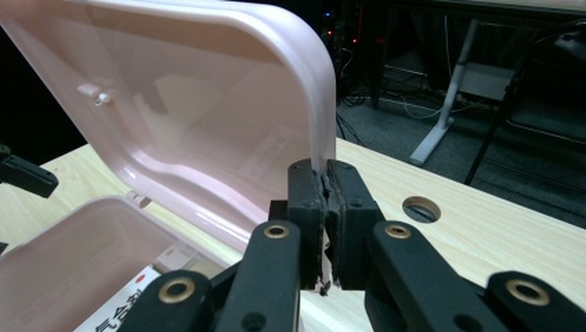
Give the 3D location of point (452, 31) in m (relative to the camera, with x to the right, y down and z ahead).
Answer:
(0.795, -0.668, 1.482)

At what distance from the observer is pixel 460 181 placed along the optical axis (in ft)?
4.443

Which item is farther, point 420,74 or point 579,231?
point 420,74

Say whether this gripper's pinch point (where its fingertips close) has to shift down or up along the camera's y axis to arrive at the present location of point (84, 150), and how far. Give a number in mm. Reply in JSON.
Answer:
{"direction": "up", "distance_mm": 34}

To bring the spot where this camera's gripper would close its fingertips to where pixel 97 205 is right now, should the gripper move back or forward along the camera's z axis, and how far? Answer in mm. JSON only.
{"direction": "forward", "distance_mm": 154}

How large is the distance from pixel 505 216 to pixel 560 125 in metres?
0.807

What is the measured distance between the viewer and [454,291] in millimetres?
52

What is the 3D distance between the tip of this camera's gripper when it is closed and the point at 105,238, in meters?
0.274

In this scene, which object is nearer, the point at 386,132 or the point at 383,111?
the point at 386,132

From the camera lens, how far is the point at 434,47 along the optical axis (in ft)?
5.887

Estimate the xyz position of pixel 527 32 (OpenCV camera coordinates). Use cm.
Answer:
(93.6, -53.0, 118.9)

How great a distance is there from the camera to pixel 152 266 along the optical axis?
12.99 inches

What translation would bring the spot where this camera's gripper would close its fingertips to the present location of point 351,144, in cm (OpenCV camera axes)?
(9.5, -4.3, 41.5)

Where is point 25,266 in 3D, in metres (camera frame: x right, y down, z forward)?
(-0.222, 0.084, 0.248)

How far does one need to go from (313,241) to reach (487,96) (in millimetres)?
1664

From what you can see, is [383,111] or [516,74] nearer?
[516,74]

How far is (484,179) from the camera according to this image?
1.359 m

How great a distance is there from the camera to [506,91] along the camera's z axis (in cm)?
103.2

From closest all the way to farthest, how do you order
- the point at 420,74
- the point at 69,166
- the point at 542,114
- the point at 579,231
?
the point at 579,231 → the point at 69,166 → the point at 542,114 → the point at 420,74

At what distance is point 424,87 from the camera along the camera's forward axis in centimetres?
199.8

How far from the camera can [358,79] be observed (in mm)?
2068

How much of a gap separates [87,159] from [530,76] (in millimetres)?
1250

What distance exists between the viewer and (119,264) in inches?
12.90

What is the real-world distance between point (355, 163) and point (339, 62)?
5.443 feet

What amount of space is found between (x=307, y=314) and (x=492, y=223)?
0.268 meters

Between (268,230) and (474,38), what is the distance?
5.235 ft

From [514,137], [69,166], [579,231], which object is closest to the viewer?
[579,231]
